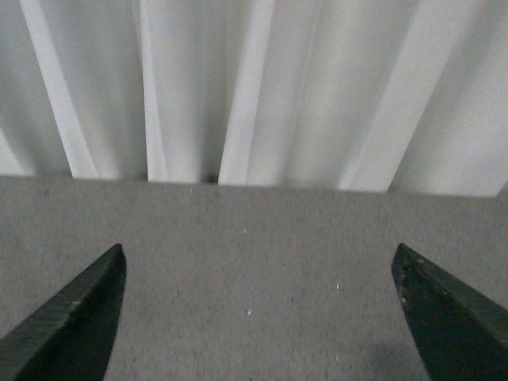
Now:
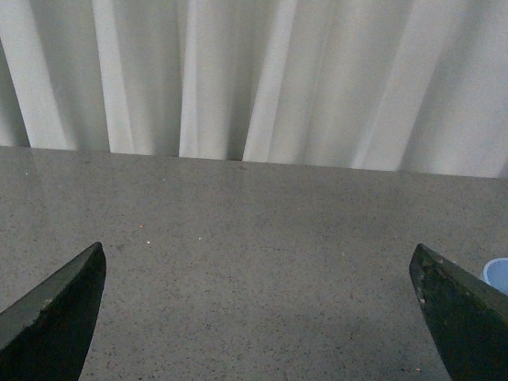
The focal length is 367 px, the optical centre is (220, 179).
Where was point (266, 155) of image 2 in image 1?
[243, 179]
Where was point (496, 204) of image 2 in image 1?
[493, 235]
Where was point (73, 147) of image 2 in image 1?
[30, 171]
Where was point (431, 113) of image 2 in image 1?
[428, 132]
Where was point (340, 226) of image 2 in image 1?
[321, 274]
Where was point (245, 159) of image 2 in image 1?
[220, 183]
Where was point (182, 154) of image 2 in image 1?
[150, 178]
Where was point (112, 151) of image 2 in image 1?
[74, 178]
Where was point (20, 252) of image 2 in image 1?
out of view
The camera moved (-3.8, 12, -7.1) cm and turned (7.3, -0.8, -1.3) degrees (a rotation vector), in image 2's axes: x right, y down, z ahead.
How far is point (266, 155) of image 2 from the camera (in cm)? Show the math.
Match in image 1: (243, 179)
Lens distortion: small
Without the rotation = (243, 179) rotated by (-7.3, 0.8, 1.3) degrees = (248, 227)
Parallax in y = 227 - 155 = 72 px
Pixels from centre = 227 - 179 = 48 px
Depth = (focal length * move down - pixels from centre * move ahead) / parallax = (367 * 12 - 48 * (-7.1)) / 72 = (4404 - (-340.8)) / 72 = 4744.8 / 72 = 65.9 cm
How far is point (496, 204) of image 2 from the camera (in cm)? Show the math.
Match in image 1: (493, 235)
Lens distortion: small
Without the rotation = (493, 235) rotated by (-7.3, 0.8, 1.3) degrees = (507, 292)
Parallax in y = 292 - 204 = 88 px
Pixels from centre = 292 - 179 = 113 px
Depth = (focal length * move down - pixels from centre * move ahead) / parallax = (367 * 12 - 113 * (-7.1)) / 88 = (4404 - (-802.3)) / 88 = 5206.3 / 88 = 59.2 cm
